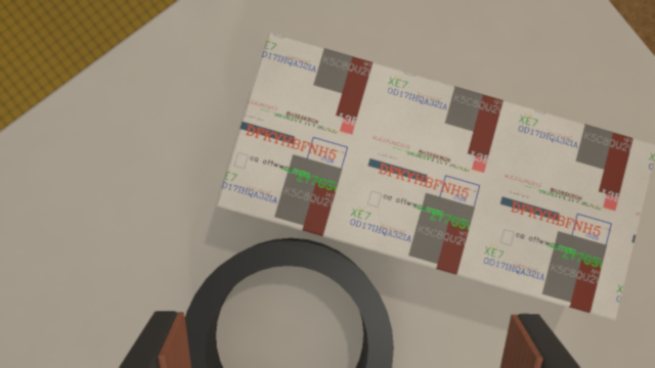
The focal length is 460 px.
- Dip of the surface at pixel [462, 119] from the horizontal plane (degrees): 0
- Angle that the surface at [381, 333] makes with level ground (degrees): 0
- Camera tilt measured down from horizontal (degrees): 86
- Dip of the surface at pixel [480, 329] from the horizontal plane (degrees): 0
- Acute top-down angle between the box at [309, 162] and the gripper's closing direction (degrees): 15
